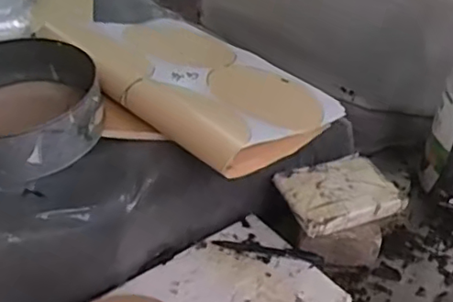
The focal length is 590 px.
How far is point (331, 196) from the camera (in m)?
0.74
